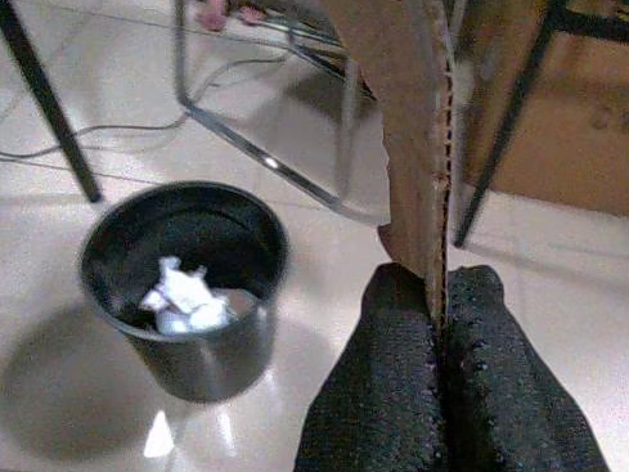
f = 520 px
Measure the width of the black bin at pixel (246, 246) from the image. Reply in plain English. Something like 0.229 metres.
